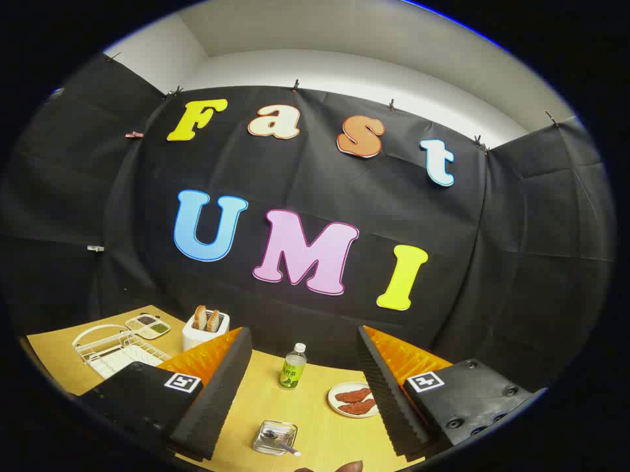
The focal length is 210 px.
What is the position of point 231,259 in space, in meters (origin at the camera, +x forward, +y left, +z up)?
(0.771, 0.315, -0.103)

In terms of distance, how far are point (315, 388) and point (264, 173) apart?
89.3cm

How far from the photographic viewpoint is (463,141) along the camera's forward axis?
818 millimetres

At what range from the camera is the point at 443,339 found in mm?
769

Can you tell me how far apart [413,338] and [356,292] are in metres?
0.401

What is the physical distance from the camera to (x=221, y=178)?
0.780 m

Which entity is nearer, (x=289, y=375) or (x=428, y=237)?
(x=289, y=375)

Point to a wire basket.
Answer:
[274, 436]

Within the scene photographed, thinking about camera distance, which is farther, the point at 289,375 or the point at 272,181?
the point at 272,181

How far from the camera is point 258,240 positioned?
77.4 centimetres

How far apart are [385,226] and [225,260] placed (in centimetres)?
63.1

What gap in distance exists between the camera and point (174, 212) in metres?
0.774

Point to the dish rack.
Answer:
(111,351)

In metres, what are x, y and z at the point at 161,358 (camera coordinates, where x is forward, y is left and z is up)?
(0.422, 0.474, -0.431)

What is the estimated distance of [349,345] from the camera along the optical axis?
2.525 ft

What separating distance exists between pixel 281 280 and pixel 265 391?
0.458 meters

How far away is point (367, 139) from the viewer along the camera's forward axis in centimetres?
80.6

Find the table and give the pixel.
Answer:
[250, 419]

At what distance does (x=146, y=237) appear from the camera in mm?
769
